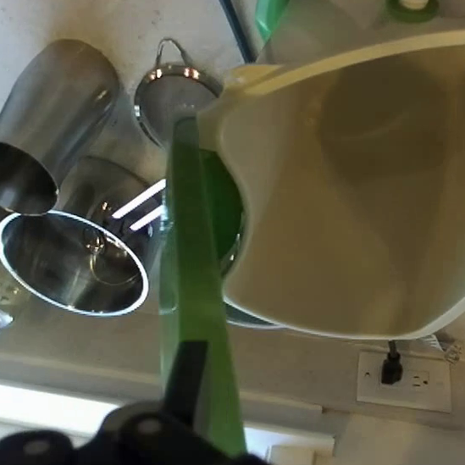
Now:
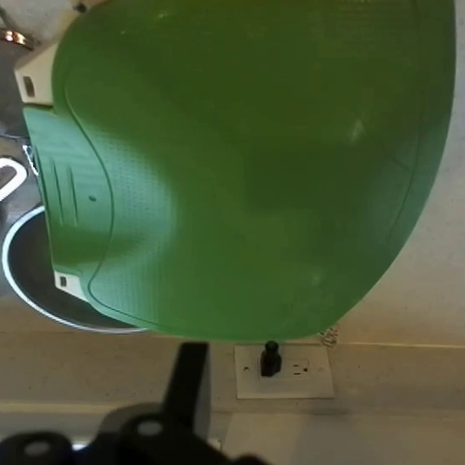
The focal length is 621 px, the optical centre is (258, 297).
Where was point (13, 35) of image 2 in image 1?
[189, 72]
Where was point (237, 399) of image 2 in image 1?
[356, 401]
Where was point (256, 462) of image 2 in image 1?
on the gripper
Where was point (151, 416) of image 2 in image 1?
on the gripper
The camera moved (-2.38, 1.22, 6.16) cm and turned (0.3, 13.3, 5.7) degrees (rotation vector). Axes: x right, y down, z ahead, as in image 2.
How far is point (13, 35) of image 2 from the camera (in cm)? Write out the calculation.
Match in image 1: (189, 72)
Lens distortion: small
With the camera's turn undone = (189, 72) rotated by (-0.3, -13.3, -5.7) degrees = (13, 78)
Shift in y = 78 - 35 = 43 px
Pixels from centre = 78 - 297 = -219 px
Depth = (focal length * move down - pixels from centre * move ahead) / shift = (621 * 1.22 - (-219) * 6.16) / 43 = (757.62 - (-1349.04)) / 43 = 2106.66 / 43 = 49.0 cm
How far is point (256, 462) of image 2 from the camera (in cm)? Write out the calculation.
Match in image 1: it moves with the camera, so can't triangulate
Depth ≈ 9.8 cm
